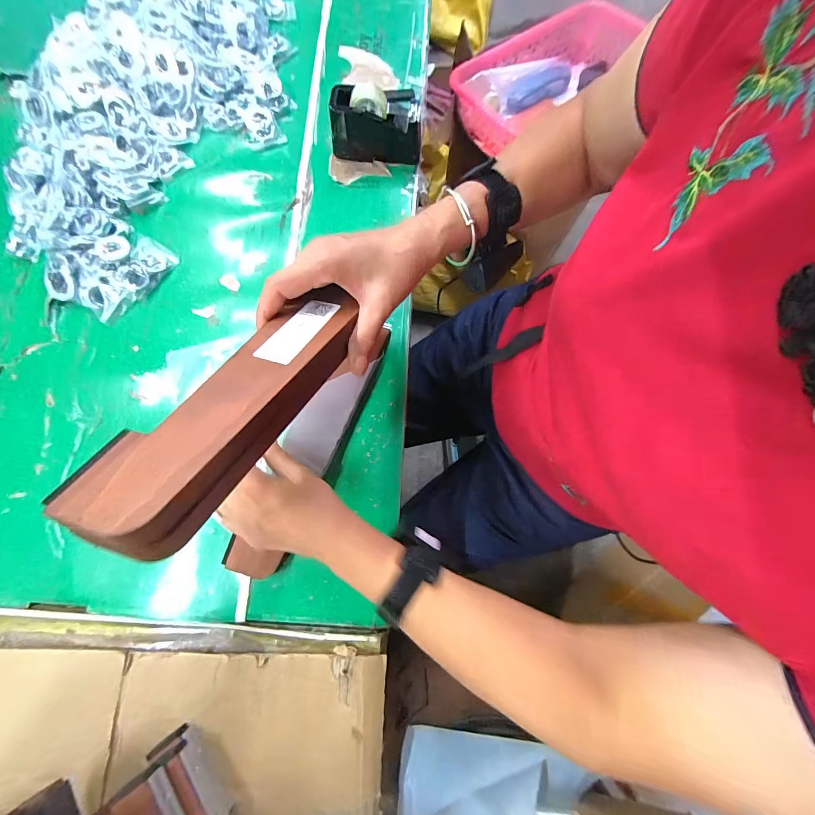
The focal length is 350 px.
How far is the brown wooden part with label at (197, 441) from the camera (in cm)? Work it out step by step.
Edges: (84, 540), (356, 301)
True span ≈ 24.2 cm
Span in pixels = √((356 − 84)² + (540 − 301)²) = 362 px
Distance = focal length × true span / span in pixels = 350 × 24.2 / 362 = 23.4 cm
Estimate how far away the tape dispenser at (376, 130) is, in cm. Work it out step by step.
Edges: (330, 125), (421, 125)
True span ≈ 11.7 cm
Span in pixels = 421 − 330 = 91 px
Distance = focal length × true span / span in pixels = 350 × 11.7 / 91 = 45.0 cm
